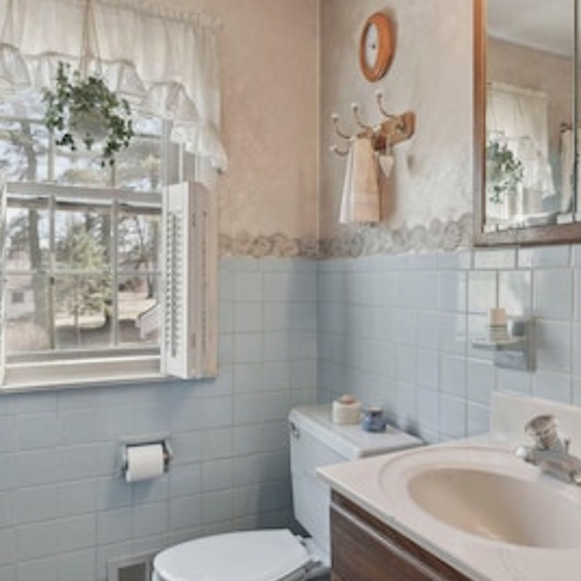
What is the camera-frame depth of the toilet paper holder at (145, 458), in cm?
196.8
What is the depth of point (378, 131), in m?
1.84
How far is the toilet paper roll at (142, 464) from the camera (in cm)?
192.7
